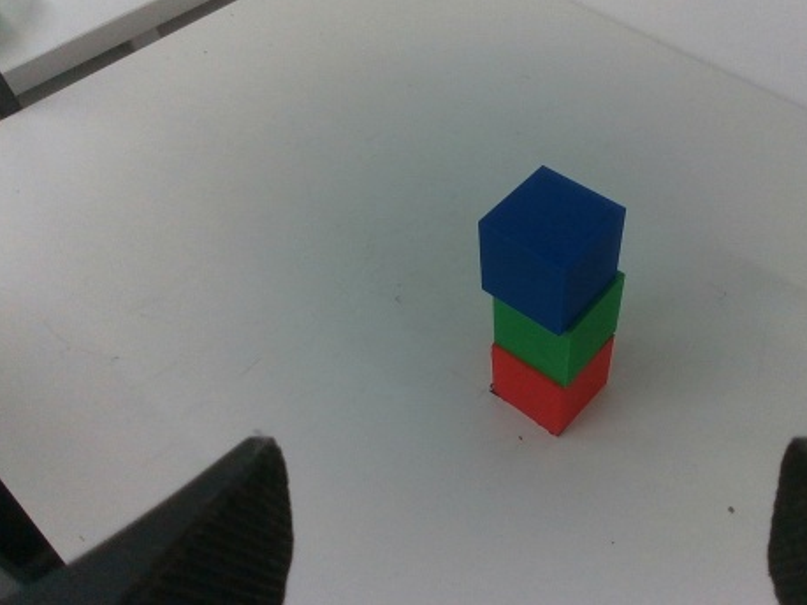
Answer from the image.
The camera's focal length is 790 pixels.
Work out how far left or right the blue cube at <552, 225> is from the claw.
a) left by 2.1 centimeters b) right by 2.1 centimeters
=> b
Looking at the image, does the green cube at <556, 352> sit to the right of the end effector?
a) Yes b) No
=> a
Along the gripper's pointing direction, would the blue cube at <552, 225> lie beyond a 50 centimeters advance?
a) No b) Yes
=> a
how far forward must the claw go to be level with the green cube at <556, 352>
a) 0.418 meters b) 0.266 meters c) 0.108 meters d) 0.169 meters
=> b
